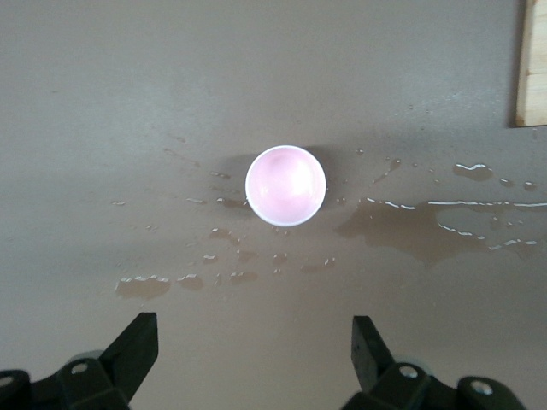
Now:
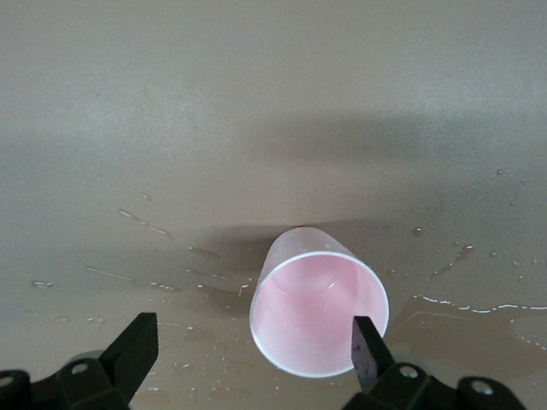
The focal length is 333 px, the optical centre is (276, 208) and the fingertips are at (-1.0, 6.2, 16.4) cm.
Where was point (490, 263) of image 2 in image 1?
[413, 171]
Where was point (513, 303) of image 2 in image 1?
[432, 200]
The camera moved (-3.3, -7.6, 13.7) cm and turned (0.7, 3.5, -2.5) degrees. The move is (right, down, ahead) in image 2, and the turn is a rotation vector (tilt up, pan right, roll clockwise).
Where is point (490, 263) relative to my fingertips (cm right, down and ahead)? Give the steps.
Match in image 1: (413, 171)
Lens distortion: small
With the camera's turn undone = (413, 171) rotated by (-0.7, -3.5, 2.5) degrees = (391, 181)
Shift in x = 391 - 490 = -99 px
Pixels from centre = 391 - 276 = 115 px
Depth = (focal length * move right - pixels from centre * move ahead) / shift = (333 * (-3.3) - 115 * 13.7) / (-99) = (-1098.9 - 1575.5) / (-99) = -2674.4 / (-99) = 27.0 cm
Right of the camera ~ 17.6 cm
Down from the camera ~ 4.5 cm
From the fingertips = (right, down, depth) - fingertips = (17.6, 4.5, 27.0) - (-1.0, 6.2, 16.4) = (18.6, -1.7, 10.6) cm
Would closing now pinch that exact spot? no
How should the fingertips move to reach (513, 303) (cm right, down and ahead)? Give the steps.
Match in image 1: (432, 200)
Lens distortion: small
With the camera's turn undone = (432, 200) rotated by (-0.7, -3.5, 2.5) degrees = (408, 210)
Shift in x = 408 - 513 = -105 px
Pixels from centre = 408 - 276 = 132 px
Depth = (focal length * move right - pixels from centre * move ahead) / shift = (333 * (-3.3) - 132 * 13.7) / (-105) = (-1098.9 - 1808.4) / (-105) = -2907.3 / (-105) = 27.7 cm
Right of the camera ~ 20.0 cm
Down from the camera ~ 8.0 cm
From the fingertips = (right, down, depth) - fingertips = (20.0, 8.0, 27.7) - (-1.0, 6.2, 16.4) = (21.0, 1.8, 11.3) cm
Would closing now pinch that exact spot? no
